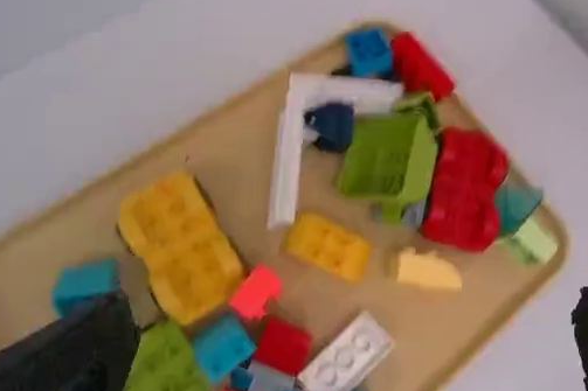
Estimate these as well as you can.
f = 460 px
Input: If the blue block at (89, 280) were pushed straight toward the yellow block at (323, 243), which way would it move from the camera's view, right or left?
A) right B) left
Output: A
Input: With the photo rotated by two full turns, is the yellow block at (323, 243) to the left or right of the blue block at (89, 280)?
A) right B) left
Output: A
